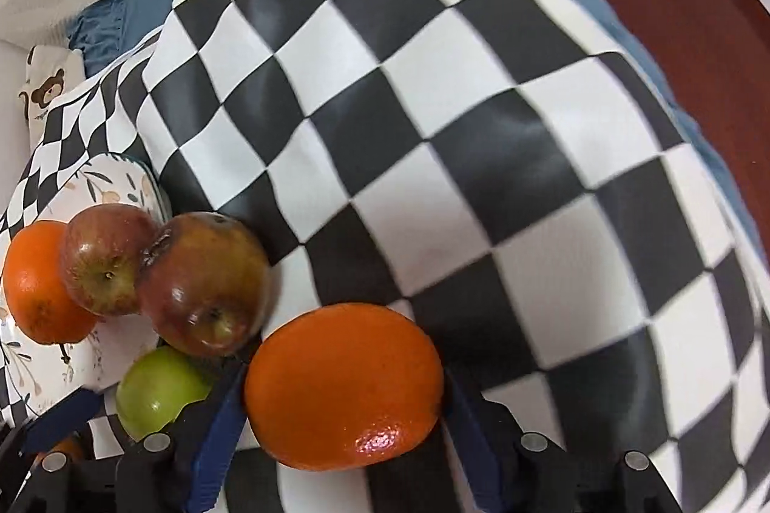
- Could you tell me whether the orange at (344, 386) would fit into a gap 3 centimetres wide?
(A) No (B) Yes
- (A) No
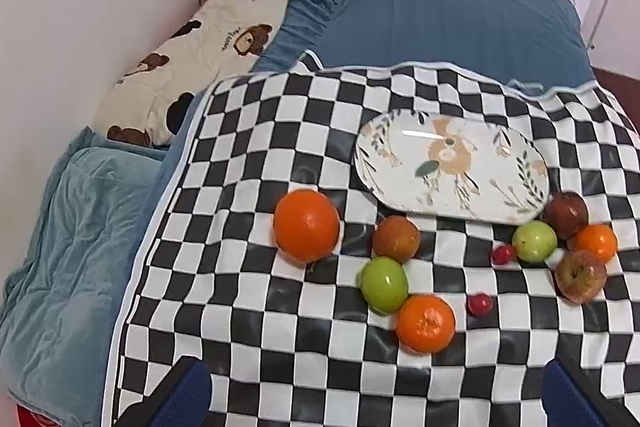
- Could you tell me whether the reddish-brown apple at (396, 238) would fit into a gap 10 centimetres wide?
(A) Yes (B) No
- (A) Yes
